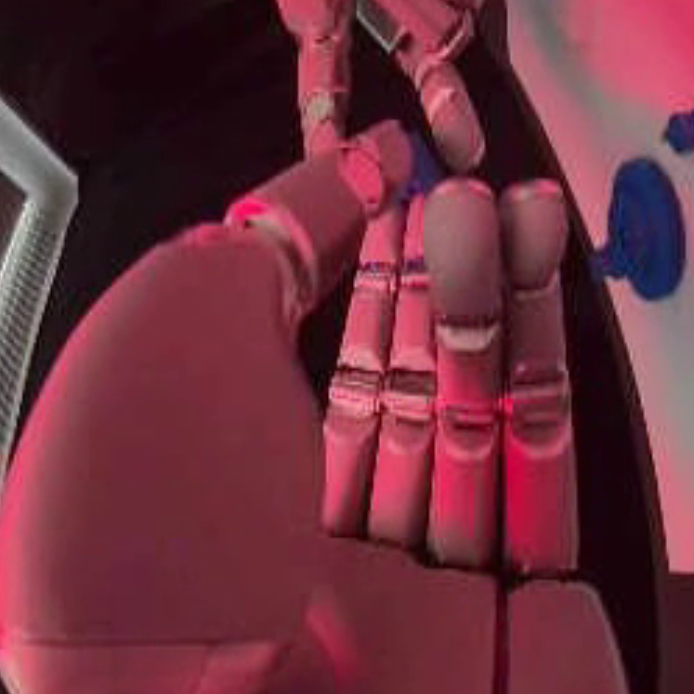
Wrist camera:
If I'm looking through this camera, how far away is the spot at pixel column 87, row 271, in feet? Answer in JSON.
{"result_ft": 4.0}
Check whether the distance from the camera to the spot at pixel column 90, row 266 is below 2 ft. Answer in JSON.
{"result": false}
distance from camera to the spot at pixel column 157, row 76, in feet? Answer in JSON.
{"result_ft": 4.1}
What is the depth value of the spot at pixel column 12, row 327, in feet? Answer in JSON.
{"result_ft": 3.8}
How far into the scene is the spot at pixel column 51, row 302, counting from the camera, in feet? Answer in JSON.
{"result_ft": 4.2}
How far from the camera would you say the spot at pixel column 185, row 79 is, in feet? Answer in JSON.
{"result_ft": 4.1}
